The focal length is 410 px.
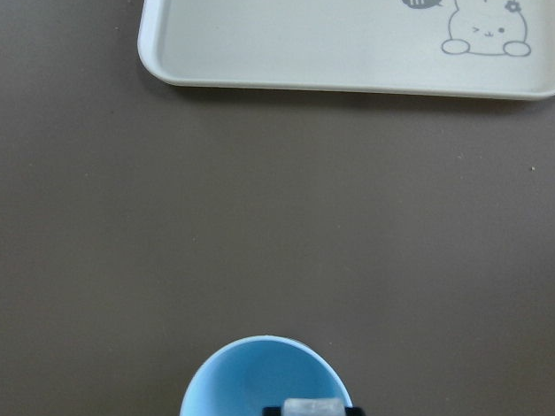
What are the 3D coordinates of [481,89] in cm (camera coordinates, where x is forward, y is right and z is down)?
(27.8, 13.9, -8.0)

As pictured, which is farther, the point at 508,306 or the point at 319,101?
the point at 319,101

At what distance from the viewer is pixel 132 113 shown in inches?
11.91

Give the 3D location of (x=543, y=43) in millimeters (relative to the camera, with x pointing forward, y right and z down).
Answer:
(281, 184, -114)

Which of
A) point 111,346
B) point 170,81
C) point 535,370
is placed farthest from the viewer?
point 170,81

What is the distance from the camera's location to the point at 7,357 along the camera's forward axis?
27.6cm

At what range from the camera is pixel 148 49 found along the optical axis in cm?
30.2

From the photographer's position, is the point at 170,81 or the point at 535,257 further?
the point at 170,81

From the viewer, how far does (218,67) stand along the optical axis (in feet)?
0.987

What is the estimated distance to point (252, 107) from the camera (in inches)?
11.60

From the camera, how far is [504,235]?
262 millimetres

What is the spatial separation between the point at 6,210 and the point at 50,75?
0.353 ft

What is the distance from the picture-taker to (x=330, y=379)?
18.7 cm

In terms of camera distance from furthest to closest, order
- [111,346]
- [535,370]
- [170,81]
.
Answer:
[170,81] > [111,346] > [535,370]

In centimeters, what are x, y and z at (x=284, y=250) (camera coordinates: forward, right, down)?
(27.3, 0.5, 2.9)

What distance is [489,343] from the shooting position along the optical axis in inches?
9.85

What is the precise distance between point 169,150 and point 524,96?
243 mm

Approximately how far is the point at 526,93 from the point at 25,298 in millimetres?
365

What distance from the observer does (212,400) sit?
0.209 metres

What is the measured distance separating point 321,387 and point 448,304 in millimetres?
95

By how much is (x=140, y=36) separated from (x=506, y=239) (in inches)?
11.43

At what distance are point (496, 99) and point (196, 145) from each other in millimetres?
210

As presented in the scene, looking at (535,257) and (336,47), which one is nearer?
(535,257)
